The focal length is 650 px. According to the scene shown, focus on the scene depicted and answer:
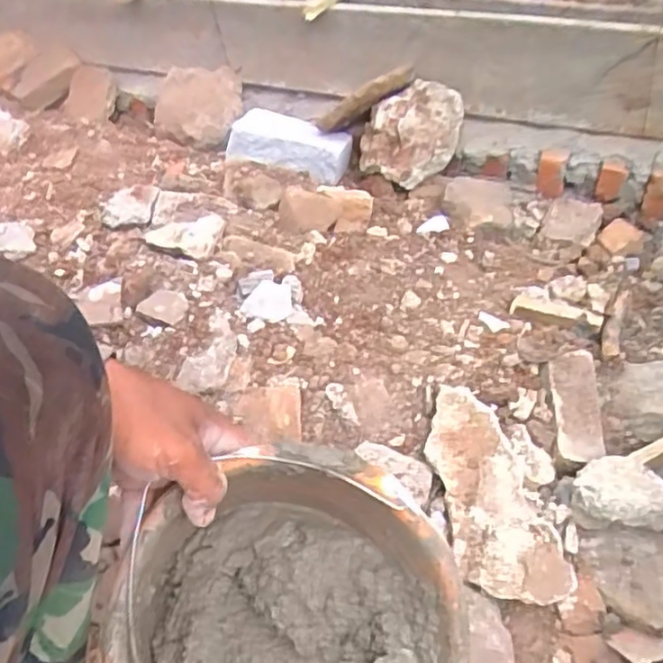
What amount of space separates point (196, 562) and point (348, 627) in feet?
0.423

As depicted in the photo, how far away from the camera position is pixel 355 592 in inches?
19.81

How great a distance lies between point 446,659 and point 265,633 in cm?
13.9

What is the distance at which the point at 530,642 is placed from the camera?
1.945ft

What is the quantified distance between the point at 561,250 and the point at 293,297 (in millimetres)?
481

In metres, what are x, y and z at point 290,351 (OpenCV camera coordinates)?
(-0.047, 0.023, 0.743)

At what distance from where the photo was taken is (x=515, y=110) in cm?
114.9

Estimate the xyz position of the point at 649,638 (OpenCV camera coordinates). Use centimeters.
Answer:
(29.5, 28.5, 60.1)

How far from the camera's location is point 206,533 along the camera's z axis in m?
0.524

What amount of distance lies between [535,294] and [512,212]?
0.206 metres

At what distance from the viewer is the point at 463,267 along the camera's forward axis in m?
0.986

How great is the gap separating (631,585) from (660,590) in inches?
0.99

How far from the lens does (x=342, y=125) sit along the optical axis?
1144 millimetres

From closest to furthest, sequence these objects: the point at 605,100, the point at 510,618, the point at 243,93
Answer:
the point at 510,618, the point at 605,100, the point at 243,93

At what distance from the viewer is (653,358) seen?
2.729 feet

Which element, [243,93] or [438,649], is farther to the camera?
[243,93]

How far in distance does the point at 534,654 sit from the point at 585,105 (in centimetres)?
88.9

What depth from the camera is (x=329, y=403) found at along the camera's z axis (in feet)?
2.370

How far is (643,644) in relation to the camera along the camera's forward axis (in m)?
0.597

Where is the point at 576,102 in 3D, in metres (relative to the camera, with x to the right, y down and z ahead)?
(0.419, -0.393, 1.107)

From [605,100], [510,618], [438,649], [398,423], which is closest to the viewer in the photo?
[438,649]

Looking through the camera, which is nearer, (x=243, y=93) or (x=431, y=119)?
(x=431, y=119)

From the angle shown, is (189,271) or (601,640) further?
(189,271)
